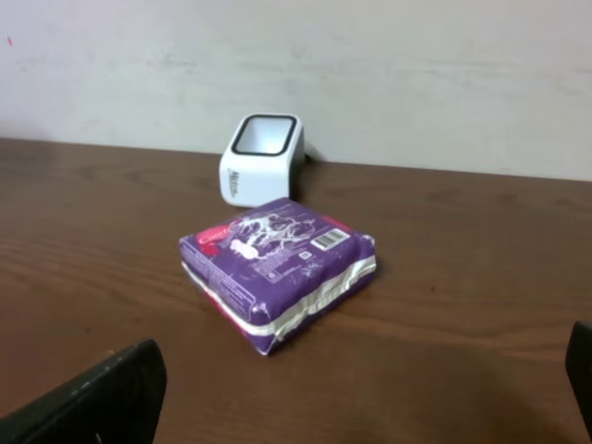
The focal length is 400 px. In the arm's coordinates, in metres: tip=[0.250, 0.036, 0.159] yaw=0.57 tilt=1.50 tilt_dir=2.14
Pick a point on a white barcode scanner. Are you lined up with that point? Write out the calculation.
White barcode scanner: at (262, 164)
Spot straight below the gripper: below the picture
Error right in the picture ≈ -0.110 m
Error up in the picture ≈ 0.376 m
Picture right, in the arm's axes = (cos(yaw), sin(yaw)) = (cos(0.57), sin(0.57)) = (0.842, 0.540)
Picture up, in the arm's axes = (-sin(yaw), cos(yaw)) = (-0.540, 0.842)
Move = error right · picture right + error up · picture up = -0.110 · (0.842, 0.540) + 0.376 · (-0.540, 0.842) = (-0.296, 0.257) m
Target = tip + move = (0.250, 0.036) + (-0.296, 0.257) = (-0.046, 0.293) m
Length of the move = √((-0.296)² + 0.257²) = 0.392 m
Lined up (within 0.02 m)? 0.392 ≥ 0.02, so no
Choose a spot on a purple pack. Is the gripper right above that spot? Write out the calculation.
Purple pack: at (278, 263)
Spot straight below the gripper: below the picture
Error right in the picture ≈ -0.059 m
Error up in the picture ≈ 0.188 m
Picture right, in the arm's axes = (cos(yaw), sin(yaw)) = (cos(0.57), sin(0.57)) = (0.842, 0.540)
Picture up, in the arm's axes = (-sin(yaw), cos(yaw)) = (-0.540, 0.842)
Move = error right · picture right + error up · picture up = -0.059 · (0.842, 0.540) + 0.188 · (-0.540, 0.842) = (-0.151, 0.126) m
Target = tip + move = (0.250, 0.036) + (-0.151, 0.126) = (0.099, 0.162) m
Length of the move = √((-0.151)² + 0.126²) = 0.197 m
Lined up (within 0.02 m)? 0.197 ≥ 0.02, so no
